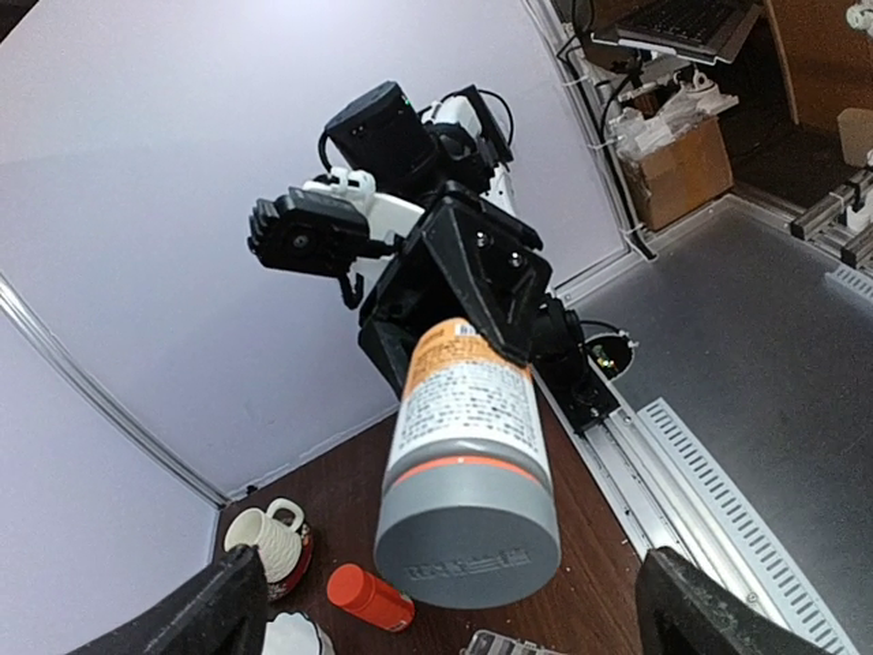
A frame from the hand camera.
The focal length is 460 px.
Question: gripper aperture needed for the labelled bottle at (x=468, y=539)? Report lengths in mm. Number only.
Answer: 48

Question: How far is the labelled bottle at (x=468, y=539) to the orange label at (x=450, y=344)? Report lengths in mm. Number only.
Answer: 82

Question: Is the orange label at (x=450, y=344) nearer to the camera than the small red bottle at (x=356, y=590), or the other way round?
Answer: orange label

